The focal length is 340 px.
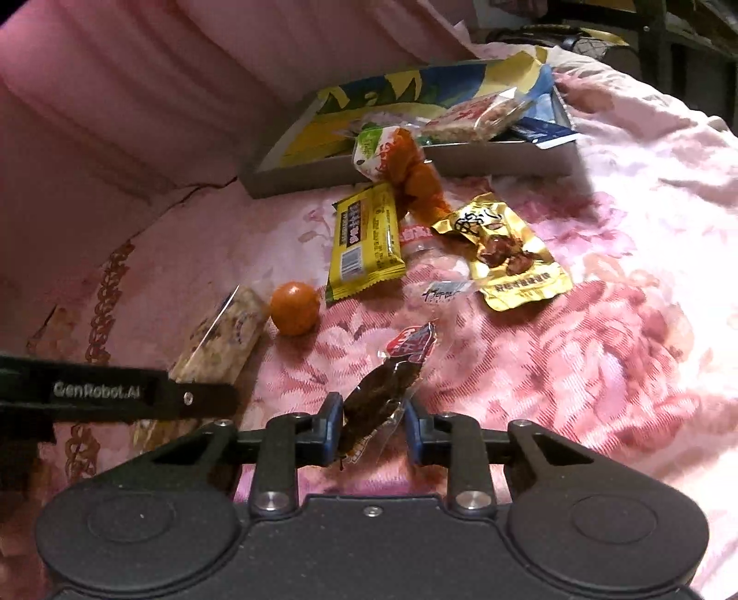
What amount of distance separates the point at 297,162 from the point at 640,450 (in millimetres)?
436

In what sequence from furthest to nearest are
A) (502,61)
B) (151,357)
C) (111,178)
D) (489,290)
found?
1. (111,178)
2. (502,61)
3. (151,357)
4. (489,290)

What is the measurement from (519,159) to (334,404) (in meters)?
0.25

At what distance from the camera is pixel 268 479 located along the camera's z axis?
64 millimetres

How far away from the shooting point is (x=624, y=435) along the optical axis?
0.13 metres

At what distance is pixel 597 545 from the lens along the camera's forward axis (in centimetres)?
3.8

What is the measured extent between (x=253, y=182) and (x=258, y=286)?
16.6 centimetres

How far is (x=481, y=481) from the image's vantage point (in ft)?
0.21

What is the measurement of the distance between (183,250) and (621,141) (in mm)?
499

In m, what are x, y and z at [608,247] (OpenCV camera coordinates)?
(0.168, -0.051, 0.201)

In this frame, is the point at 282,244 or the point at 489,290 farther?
the point at 282,244

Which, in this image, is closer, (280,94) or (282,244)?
(282,244)

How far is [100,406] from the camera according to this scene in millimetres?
85

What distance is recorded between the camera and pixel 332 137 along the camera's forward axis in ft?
1.34

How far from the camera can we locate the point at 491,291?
0.652ft

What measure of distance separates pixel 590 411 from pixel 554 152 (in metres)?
0.21

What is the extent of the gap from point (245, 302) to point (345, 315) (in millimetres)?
65

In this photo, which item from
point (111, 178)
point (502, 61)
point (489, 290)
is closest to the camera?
point (489, 290)

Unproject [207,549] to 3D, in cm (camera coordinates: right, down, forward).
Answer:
(-2.6, 3.6, 4.0)

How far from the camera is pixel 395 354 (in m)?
0.14

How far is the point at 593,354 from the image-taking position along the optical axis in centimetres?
15.9

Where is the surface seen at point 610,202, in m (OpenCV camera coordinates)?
(0.202, -0.099, 0.230)

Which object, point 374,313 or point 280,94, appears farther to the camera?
point 280,94
